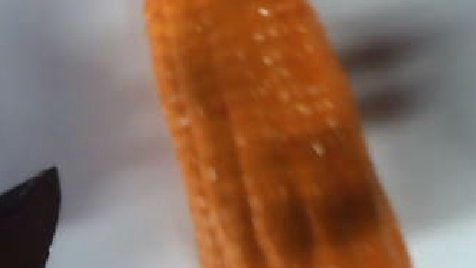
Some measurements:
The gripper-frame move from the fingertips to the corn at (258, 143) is 0.005 m left, 0.011 m up and 0.001 m back.
